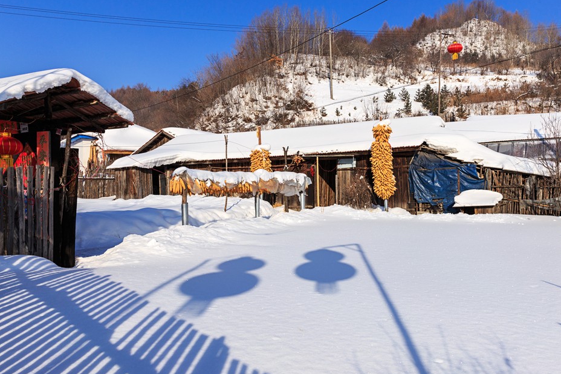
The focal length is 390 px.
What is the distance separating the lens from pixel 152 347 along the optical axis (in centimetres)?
329

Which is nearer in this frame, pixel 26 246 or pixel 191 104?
pixel 26 246

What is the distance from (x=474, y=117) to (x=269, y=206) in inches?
771

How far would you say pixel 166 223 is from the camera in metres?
11.9

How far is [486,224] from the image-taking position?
465 inches

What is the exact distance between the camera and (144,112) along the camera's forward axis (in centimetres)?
5730

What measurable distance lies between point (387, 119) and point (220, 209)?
7875 mm

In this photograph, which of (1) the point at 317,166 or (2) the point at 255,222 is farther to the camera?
(1) the point at 317,166

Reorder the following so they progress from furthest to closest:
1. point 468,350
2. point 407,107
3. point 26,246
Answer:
point 407,107 > point 26,246 > point 468,350

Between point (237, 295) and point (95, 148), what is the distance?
2778cm

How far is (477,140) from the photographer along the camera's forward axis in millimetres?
21840

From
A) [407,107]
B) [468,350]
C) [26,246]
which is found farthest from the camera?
[407,107]

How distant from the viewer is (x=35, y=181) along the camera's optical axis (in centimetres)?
627

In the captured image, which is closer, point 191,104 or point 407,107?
point 407,107

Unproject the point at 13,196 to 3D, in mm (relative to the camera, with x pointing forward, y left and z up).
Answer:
(6023, 3926, -131)

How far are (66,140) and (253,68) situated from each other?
44915 millimetres

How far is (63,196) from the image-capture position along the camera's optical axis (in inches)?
268

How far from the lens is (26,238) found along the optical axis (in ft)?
20.5

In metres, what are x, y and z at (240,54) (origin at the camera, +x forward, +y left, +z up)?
(50.91, 5.15, 17.14)

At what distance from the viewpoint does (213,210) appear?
13.7 m

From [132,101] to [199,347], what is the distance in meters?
60.6

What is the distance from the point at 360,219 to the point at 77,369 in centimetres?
1180

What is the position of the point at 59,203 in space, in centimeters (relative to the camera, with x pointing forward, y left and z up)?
(678, 368, -27)
